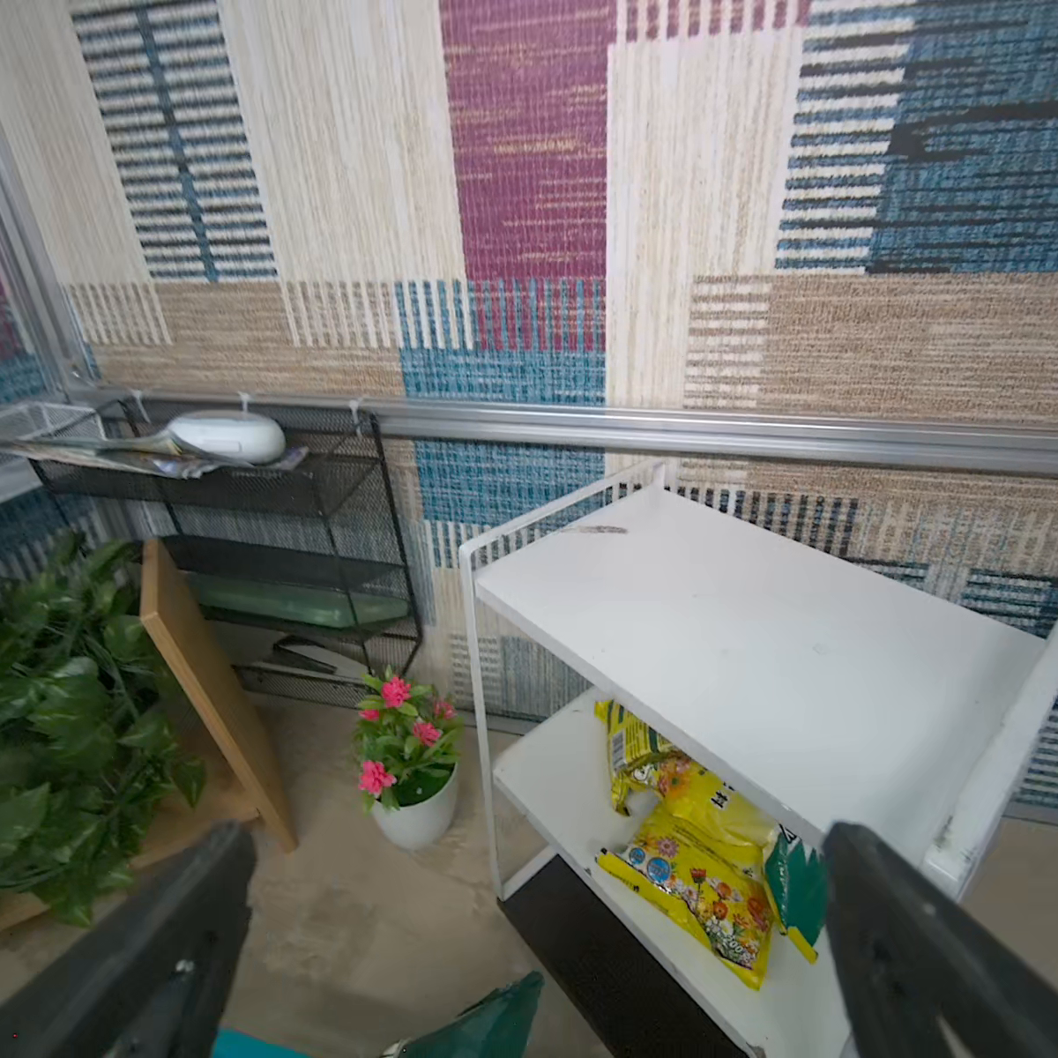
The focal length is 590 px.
I need the width of the yellow fertilizer bag seen at (681, 868). Reply in plain English.
Approximately 0.060 m.
Which is the closer of the two, the flower pot seen at (416, 824) or the yellow fertilizer bag seen at (681, 868)? Reply in plain English.
Pretty sure it's the yellow fertilizer bag.
